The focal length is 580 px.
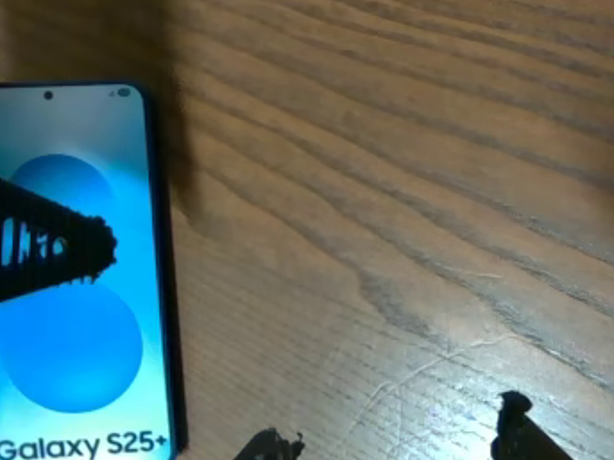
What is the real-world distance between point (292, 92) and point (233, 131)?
0.029m

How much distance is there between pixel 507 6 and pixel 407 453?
137 mm

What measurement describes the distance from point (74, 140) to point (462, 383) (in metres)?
0.168

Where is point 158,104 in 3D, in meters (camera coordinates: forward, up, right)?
(0.238, 0.049, -0.057)

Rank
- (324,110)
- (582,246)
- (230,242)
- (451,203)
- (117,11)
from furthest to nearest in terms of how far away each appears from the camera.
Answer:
1. (117,11)
2. (230,242)
3. (324,110)
4. (451,203)
5. (582,246)

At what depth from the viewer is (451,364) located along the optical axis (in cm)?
17.1

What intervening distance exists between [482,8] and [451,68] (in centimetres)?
1.8

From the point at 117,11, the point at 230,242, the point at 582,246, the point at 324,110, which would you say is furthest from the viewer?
the point at 117,11

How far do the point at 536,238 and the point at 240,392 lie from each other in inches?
5.01

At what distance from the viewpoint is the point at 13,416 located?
24.2cm

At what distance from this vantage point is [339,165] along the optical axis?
190 mm

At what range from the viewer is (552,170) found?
0.150 m

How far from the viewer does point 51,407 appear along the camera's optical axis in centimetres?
24.0

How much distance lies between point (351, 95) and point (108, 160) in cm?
10.1

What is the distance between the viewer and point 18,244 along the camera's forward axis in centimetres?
19.7

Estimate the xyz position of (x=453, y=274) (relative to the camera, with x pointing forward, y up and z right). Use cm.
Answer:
(16.9, -1.3, 4.4)

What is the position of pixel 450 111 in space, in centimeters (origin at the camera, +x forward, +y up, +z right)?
(16.6, 3.4, 4.2)

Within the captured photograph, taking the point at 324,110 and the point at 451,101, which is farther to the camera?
the point at 324,110

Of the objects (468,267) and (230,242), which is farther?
(230,242)

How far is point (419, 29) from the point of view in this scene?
170 mm

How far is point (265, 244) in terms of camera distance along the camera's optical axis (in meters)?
0.211

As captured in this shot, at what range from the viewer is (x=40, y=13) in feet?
0.917
